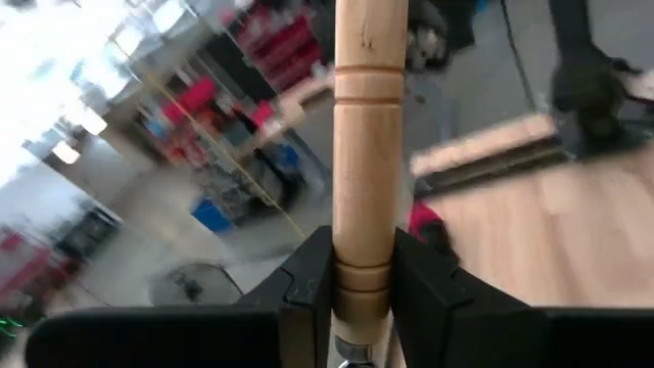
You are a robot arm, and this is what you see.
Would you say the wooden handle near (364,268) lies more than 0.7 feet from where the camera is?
No
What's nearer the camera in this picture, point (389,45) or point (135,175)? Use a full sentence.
Point (389,45) and point (135,175) differ in depth, and the closer of them is point (389,45).
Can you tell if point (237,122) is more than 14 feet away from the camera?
No
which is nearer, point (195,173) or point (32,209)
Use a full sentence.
Of point (195,173) and point (32,209), the shallower in depth is point (195,173).
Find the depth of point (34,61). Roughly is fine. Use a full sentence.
The camera is separated from point (34,61) by 12 feet.
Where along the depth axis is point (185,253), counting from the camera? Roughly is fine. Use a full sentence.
The z-distance from the camera to point (185,253) is 14 feet.
